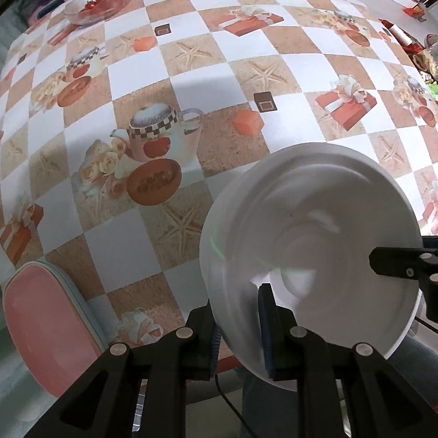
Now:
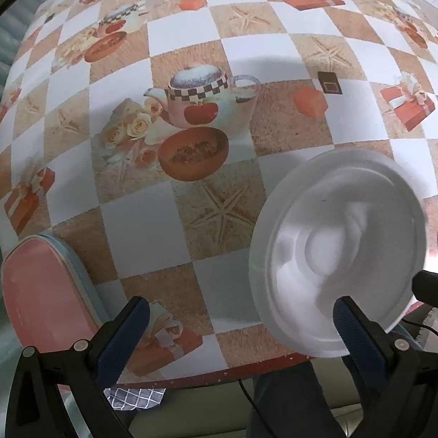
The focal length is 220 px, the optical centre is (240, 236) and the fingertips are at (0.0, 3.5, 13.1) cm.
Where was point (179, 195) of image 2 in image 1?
[146, 217]
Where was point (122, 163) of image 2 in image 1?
[98, 196]
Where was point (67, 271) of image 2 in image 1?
[64, 291]
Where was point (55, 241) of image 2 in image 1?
[51, 266]
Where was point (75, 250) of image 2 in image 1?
[67, 272]
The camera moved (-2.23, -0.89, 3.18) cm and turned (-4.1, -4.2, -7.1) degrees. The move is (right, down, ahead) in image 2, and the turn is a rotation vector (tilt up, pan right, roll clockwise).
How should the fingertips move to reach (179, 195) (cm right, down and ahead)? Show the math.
In image 1: (146, 217)
Lens distortion: too large to triangulate
Estimated depth ≈ 15.5 cm
Right of the camera ≈ -4.5 cm
Down from the camera ≈ -3.0 cm
Offset = (right, down, depth) − fingertips = (-4.5, -3.0, 15.5) − (0.0, 3.5, 13.1) = (-4.5, -6.5, 2.4) cm
Between the fingers? no
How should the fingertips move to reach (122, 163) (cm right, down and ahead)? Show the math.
In image 1: (98, 196)
Lens distortion: too large to triangulate
Estimated depth ≈ 14.9 cm
Right of the camera ≈ -9.3 cm
Down from the camera ≈ -5.8 cm
Offset = (right, down, depth) − fingertips = (-9.3, -5.8, 14.9) − (0.0, 3.5, 13.1) = (-9.3, -9.3, 1.8) cm
Between the fingers? no
